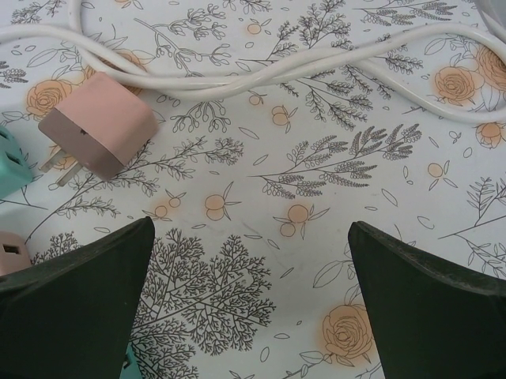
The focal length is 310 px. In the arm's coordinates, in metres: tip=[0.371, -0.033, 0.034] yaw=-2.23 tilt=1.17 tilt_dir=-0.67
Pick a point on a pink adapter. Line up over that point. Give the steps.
Pink adapter: at (99, 121)
Where the gripper would land: (250, 236)
Offset right in the picture ~ -0.078 m
Offset up in the picture ~ 0.053 m
Picture right, in the arm's axes = (cos(yaw), sin(yaw)) = (cos(-2.23), sin(-2.23)) = (-0.612, -0.790)
Picture up, in the arm's axes = (-sin(yaw), cos(yaw)) = (0.790, -0.612)
Move = offset right * picture right + offset up * picture up = -0.078 * (-0.612, -0.790) + 0.053 * (0.790, -0.612) = (0.090, 0.029) m
New position = tip + move = (0.371, -0.033) + (0.090, 0.029) = (0.461, -0.004) m
Length of the move = sqrt(0.090**2 + 0.029**2) = 0.095 m
Lined up before the move (within 0.02 m)? 0.095 >= 0.02, so no
